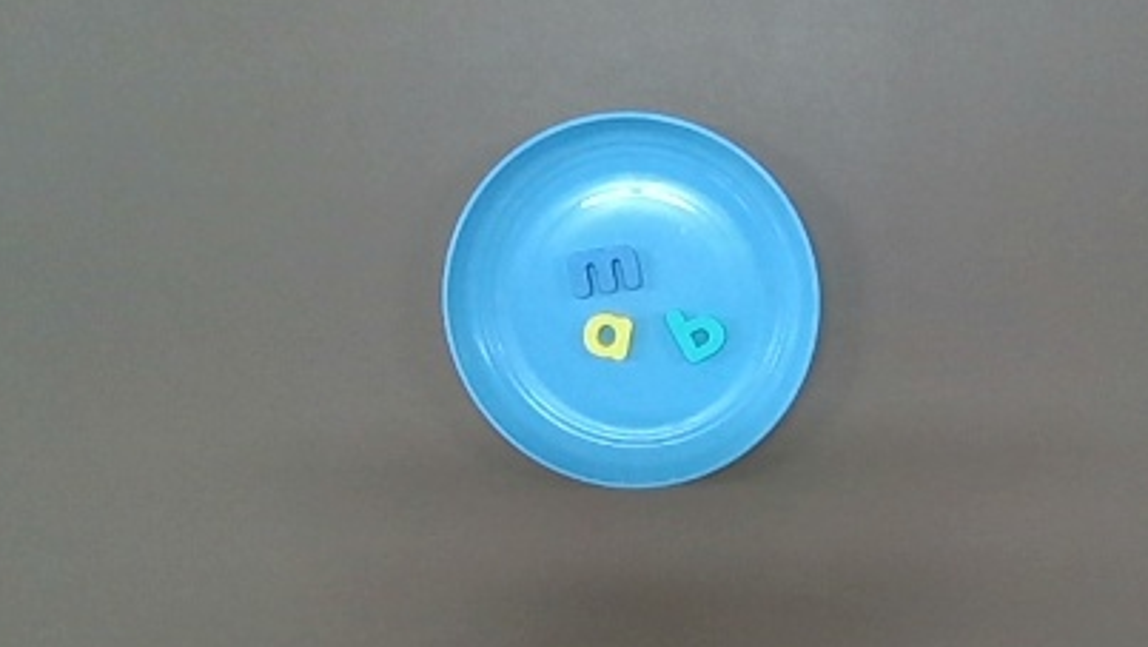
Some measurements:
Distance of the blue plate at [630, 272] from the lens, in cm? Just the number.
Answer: 59.4
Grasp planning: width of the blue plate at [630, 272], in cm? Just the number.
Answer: 19.7
